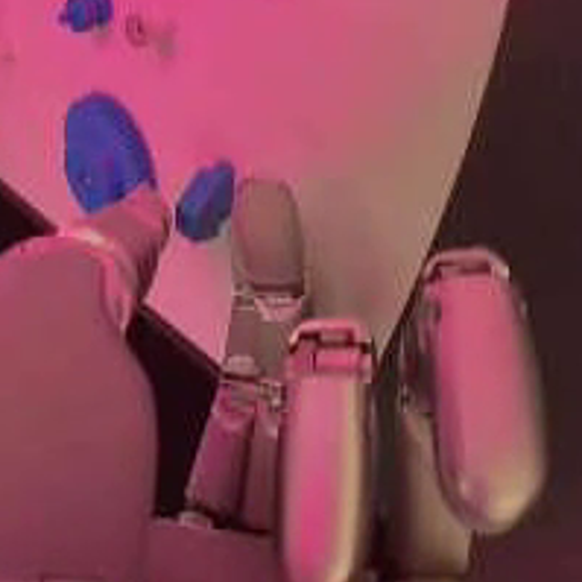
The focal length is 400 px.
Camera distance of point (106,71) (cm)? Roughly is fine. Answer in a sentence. From the lens, point (106,71) is about 17 cm away.
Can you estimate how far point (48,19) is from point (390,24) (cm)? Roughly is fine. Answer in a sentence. The distance separating point (390,24) and point (48,19) is roughly 18 cm.
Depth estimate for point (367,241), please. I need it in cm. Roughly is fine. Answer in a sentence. From where the picture was taken, point (367,241) is about 16 cm away.
